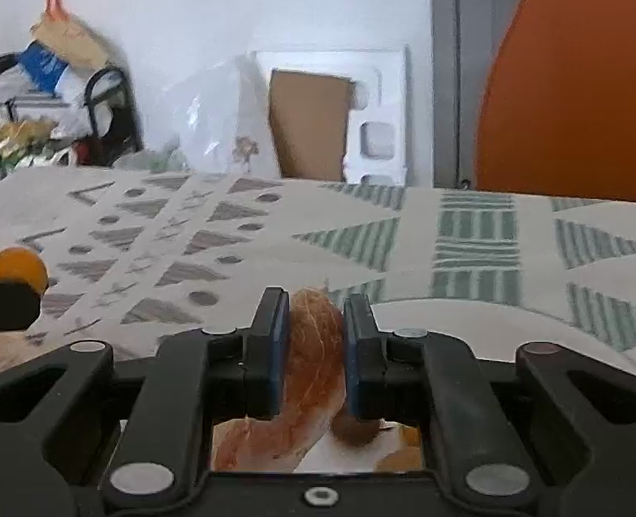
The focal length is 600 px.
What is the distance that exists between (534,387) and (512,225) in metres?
0.356

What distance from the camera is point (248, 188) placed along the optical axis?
0.505 m

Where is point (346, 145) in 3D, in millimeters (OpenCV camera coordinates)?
(82, -325, 1727)

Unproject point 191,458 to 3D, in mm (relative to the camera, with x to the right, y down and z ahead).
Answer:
(-14, 23, 65)

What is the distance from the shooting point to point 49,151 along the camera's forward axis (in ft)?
5.609

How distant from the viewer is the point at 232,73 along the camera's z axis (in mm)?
1590

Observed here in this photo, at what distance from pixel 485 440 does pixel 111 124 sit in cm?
194.3

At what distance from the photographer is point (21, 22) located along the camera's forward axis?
187.7 centimetres

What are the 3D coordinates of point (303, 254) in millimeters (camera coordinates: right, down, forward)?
(-10, -3, 409)

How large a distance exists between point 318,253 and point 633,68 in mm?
439

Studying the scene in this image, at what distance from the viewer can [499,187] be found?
0.604 meters

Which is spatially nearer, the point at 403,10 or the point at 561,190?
the point at 561,190

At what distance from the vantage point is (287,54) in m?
1.662

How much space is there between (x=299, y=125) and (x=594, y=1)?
1.192 m

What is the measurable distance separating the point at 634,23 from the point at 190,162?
1.311 meters

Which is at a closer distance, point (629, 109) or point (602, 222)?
point (602, 222)

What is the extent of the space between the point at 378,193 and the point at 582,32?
321mm

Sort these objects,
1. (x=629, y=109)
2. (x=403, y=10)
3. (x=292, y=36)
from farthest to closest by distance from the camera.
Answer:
(x=292, y=36)
(x=403, y=10)
(x=629, y=109)

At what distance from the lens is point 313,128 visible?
5.574 ft

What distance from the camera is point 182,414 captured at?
2.91 inches

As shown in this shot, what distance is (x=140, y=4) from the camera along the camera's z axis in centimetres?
171.9

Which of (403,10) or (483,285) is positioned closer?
(483,285)

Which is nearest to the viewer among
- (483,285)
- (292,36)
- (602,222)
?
(483,285)
